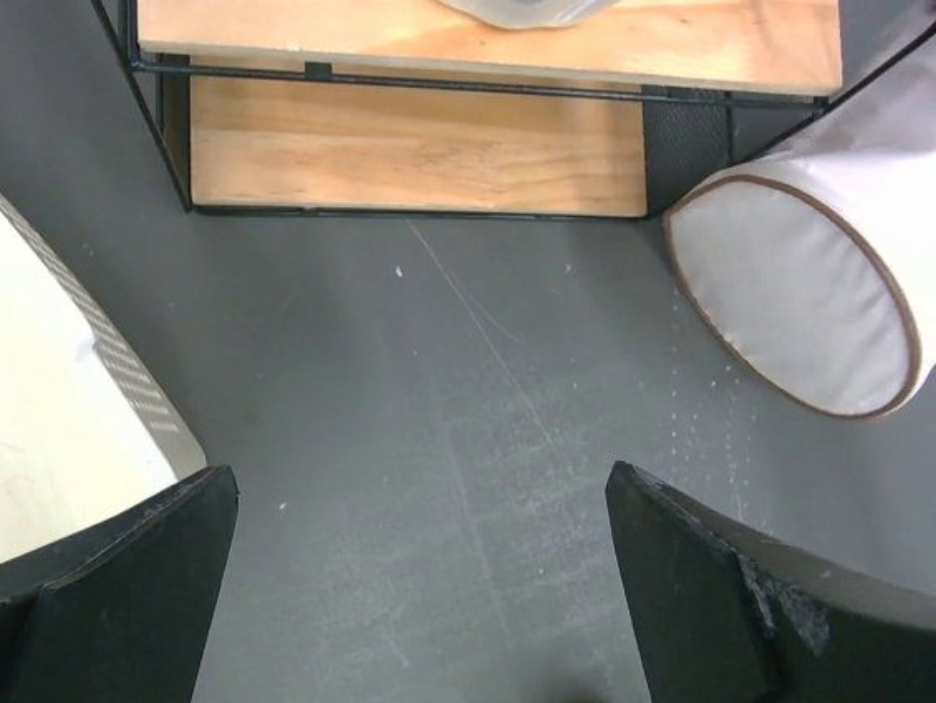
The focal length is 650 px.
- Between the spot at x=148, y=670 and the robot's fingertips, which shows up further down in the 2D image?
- The spot at x=148, y=670 is further down in the 2D image.
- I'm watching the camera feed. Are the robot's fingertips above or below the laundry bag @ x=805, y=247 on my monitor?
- The robot's fingertips appear below the laundry bag @ x=805, y=247 in the image.
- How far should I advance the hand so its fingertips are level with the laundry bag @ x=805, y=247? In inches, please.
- Around 7 inches forward.
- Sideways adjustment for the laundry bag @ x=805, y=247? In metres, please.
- Estimate: 0.20 metres to the right.
